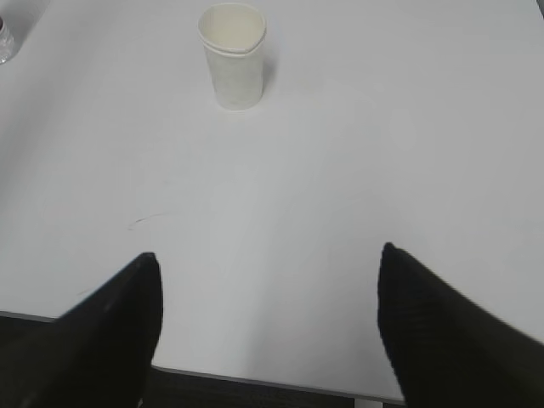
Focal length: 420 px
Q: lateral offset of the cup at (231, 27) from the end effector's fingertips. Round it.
Left 0.03 metres
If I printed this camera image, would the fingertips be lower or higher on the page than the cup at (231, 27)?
Lower
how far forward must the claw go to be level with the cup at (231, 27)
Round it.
0.37 metres
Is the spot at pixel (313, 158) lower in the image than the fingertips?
No
